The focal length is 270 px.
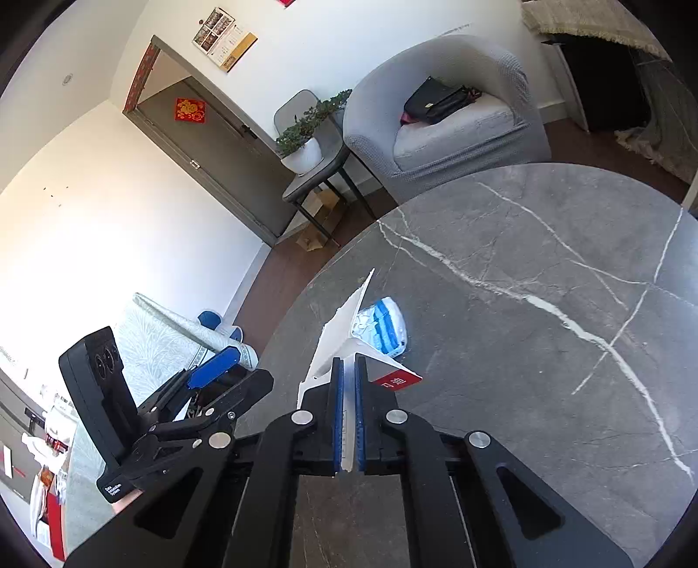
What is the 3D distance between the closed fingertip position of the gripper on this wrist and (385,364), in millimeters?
18

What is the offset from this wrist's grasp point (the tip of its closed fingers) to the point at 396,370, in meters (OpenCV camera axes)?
(0.024, 0.003, 0.006)

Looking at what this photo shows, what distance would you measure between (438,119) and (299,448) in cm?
110.2

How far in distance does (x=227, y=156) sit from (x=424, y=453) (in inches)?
107.38

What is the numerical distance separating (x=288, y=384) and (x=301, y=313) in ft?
0.30

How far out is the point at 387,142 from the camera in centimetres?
88.5

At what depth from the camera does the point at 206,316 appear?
175.8 centimetres

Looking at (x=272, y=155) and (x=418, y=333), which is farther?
(x=272, y=155)

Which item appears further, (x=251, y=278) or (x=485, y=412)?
(x=251, y=278)

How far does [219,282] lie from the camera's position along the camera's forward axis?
202.0cm

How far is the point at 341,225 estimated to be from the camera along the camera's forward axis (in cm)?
169.0

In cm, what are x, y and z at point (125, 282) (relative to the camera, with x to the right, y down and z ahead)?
(-159.6, -8.6, 142.5)

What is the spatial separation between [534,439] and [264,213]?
2.62 m

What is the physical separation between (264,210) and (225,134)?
92.2cm

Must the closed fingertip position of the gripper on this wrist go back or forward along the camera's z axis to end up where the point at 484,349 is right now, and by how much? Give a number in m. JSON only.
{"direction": "forward", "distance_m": 0.020}

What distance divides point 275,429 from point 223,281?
2.23 metres

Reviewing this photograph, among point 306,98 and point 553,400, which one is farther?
point 306,98

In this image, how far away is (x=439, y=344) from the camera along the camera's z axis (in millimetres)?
173

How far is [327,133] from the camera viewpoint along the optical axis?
128.9cm

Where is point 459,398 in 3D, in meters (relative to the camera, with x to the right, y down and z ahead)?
(0.066, 0.062, 0.141)

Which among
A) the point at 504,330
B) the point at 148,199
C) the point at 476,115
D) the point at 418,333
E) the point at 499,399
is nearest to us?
the point at 499,399

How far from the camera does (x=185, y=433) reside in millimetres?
121

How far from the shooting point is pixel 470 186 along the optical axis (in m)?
0.25

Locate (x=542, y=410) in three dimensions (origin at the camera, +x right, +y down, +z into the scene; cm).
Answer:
(10.2, 6.1, 10.3)

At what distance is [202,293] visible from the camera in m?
1.90

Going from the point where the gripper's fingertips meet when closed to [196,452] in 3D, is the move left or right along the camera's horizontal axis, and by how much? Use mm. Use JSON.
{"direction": "left", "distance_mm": 44}

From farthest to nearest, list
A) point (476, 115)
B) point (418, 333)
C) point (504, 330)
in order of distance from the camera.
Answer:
point (476, 115), point (418, 333), point (504, 330)
